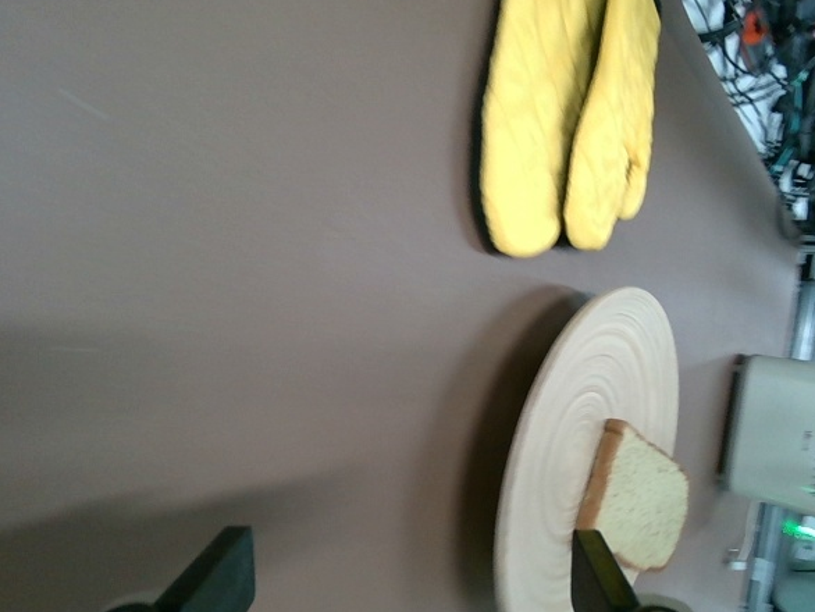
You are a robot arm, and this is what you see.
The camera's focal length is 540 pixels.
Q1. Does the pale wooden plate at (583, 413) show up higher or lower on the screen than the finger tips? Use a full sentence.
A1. The pale wooden plate at (583, 413) is higher in the picture.

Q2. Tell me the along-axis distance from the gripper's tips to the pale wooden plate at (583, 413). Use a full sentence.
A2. To be level with the pale wooden plate at (583, 413), the gripper must still advance 23.3cm.

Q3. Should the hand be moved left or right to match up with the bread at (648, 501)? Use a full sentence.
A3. In this image, the bread at (648, 501) sits on the gripper's right.

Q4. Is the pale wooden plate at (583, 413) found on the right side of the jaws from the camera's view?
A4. yes

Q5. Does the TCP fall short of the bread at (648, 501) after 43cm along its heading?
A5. no

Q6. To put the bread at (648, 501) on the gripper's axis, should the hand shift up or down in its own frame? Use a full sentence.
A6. In the gripper's frame, pointing straight at the bread at (648, 501) requires the gripper to move down.

